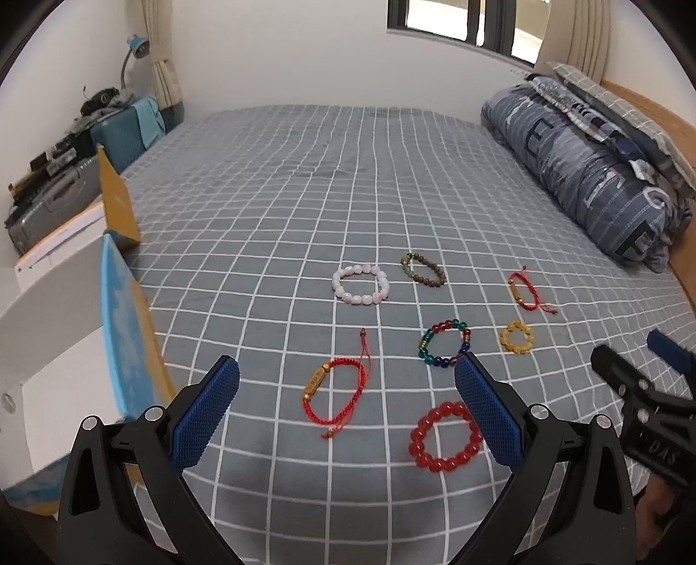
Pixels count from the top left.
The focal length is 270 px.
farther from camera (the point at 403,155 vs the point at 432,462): the point at 403,155
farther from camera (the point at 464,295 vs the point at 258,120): the point at 258,120
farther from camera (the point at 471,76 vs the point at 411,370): the point at 471,76
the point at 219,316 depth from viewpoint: 29.1 cm
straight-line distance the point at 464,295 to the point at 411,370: 13.8 cm
